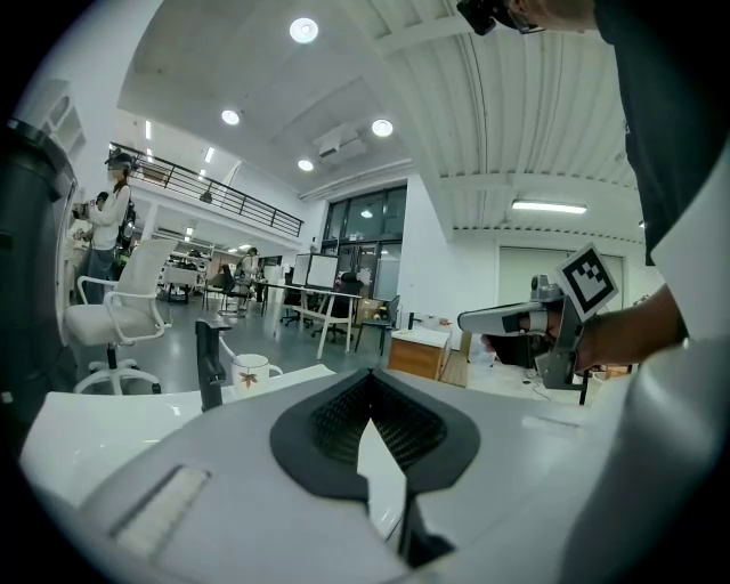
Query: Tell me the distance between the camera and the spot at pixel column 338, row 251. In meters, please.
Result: 6.04
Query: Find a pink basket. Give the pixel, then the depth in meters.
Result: no pink basket in this image
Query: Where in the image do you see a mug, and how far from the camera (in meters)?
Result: column 251, row 371, 0.26 metres
